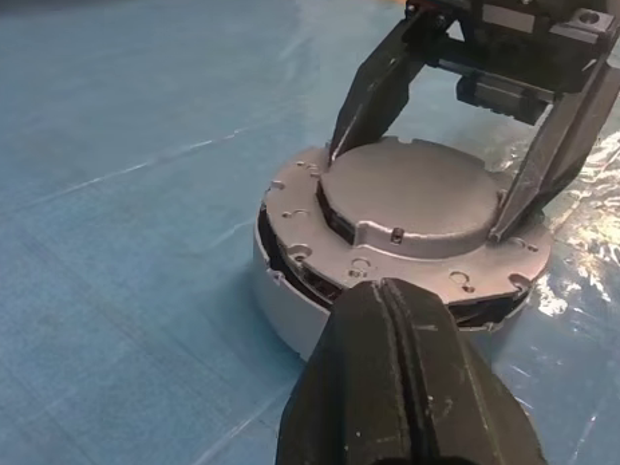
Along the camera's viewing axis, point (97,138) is 0.312 m out.
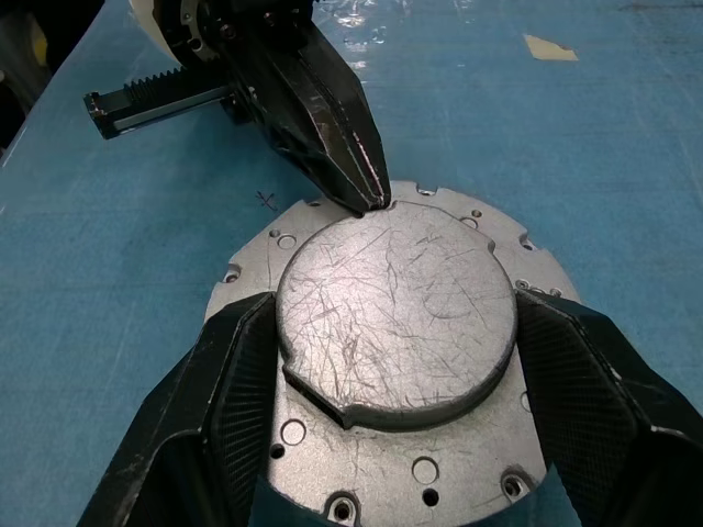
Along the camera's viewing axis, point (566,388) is 0.077 m out.
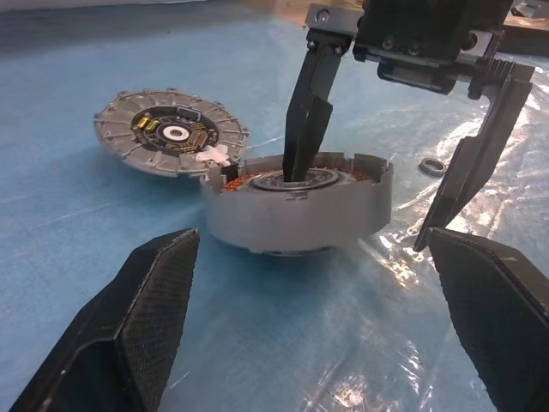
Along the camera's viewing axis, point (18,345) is 0.140 m out.
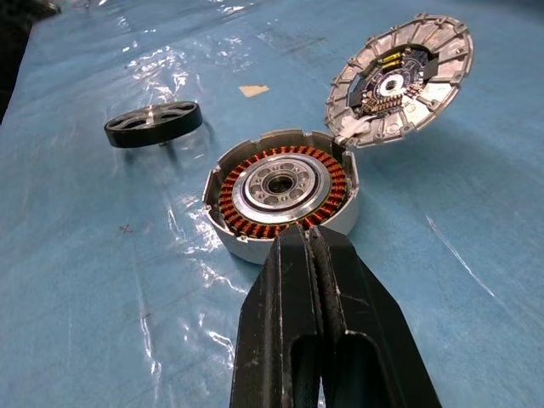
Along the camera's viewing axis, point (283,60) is 0.365 m out.
